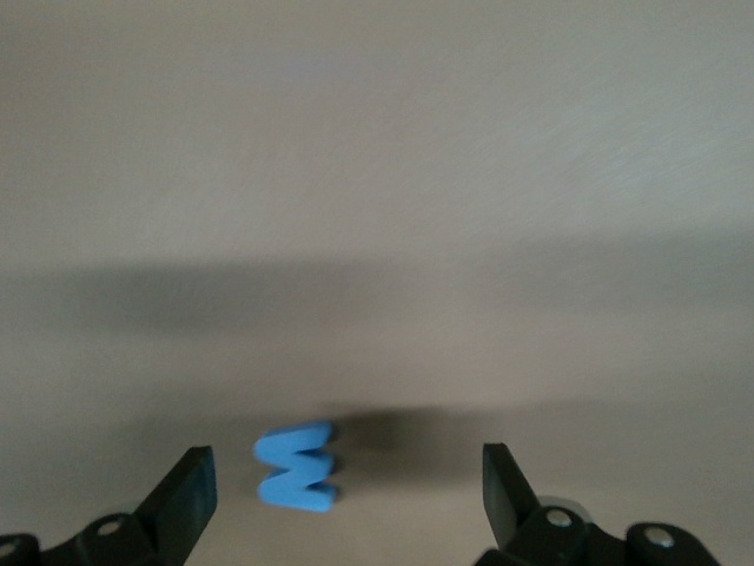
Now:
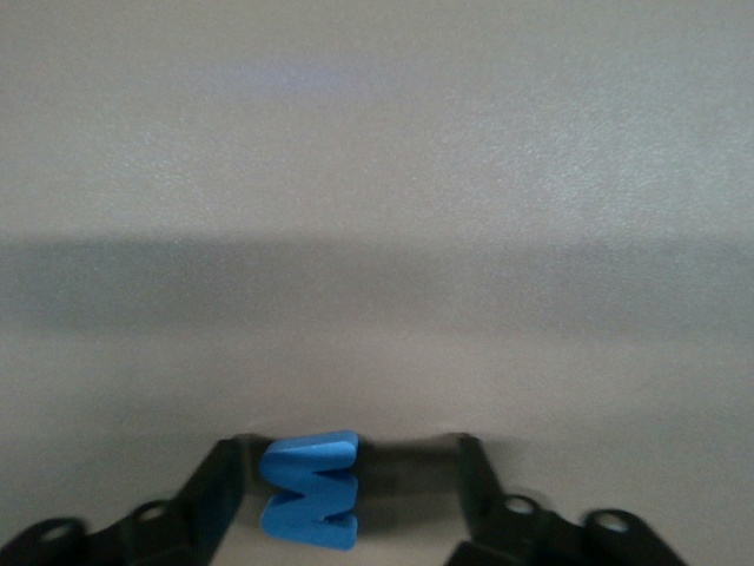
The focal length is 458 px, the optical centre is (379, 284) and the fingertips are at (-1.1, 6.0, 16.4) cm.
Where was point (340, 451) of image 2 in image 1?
[314, 435]
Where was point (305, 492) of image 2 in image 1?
[289, 467]
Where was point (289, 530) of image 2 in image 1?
[279, 497]
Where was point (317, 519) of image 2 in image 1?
[301, 487]
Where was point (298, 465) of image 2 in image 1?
[282, 447]
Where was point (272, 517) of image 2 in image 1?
[264, 488]
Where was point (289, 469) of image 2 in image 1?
[275, 450]
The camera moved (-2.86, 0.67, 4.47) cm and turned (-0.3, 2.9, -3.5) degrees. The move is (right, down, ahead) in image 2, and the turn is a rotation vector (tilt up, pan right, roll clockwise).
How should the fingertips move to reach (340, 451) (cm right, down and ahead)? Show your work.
Match in image 1: (314, 435)
Lens distortion: small
Without the rotation = (314, 435) rotated by (0.3, -2.9, 3.5) degrees = (281, 429)
Shift in x = 281 - 340 = -59 px
Pixels from centre = 281 - 379 = -98 px
Depth = (focal length × move right - pixels from centre × move ahead) / shift = (458 × (-2.86) - (-98) × 4.47) / (-59) = (-1309.88 - (-438.06)) / (-59) = -871.82 / (-59) = 14.8 cm
Right of the camera = (x - centre x) × depth / focal length = (340 - 379) × 14.8 / 458 = -1.3 cm
Down from the camera = (y - centre y) × depth / focal length = (451 - 284) × 14.8 / 458 = 5.4 cm
Offset = (right, down, depth) - fingertips = (-1.3, 5.4, 14.8) - (-1.1, 6.0, 16.4) = (-0.2, -0.6, -1.6) cm
Would closing now pinch that exact spot? yes
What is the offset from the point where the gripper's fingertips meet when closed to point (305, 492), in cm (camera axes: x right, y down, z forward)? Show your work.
Match in image 1: (289, 467)
Lens distortion: small
Without the rotation = (289, 467) rotated by (0.3, -2.9, 3.5) degrees = (254, 460)
Shift in x = 254 - 305 = -51 px
Pixels from centre = 254 - 379 = -125 px
Depth = (focal length × move right - pixels from centre × move ahead) / shift = (458 × (-2.86) - (-125) × 4.47) / (-51) = (-1309.88 - (-558.75)) / (-51) = -751.13 / (-51) = 14.7 cm
Right of the camera = (x - centre x) × depth / focal length = (305 - 379) × 14.7 / 458 = -2.4 cm
Down from the camera = (y - centre y) × depth / focal length = (492 - 284) × 14.7 / 458 = 6.7 cm
Offset = (right, down, depth) - fingertips = (-2.4, 6.7, 14.7) - (-1.1, 6.0, 16.4) = (-1.3, 0.7, -1.7) cm
Would closing now pinch that exact spot? yes
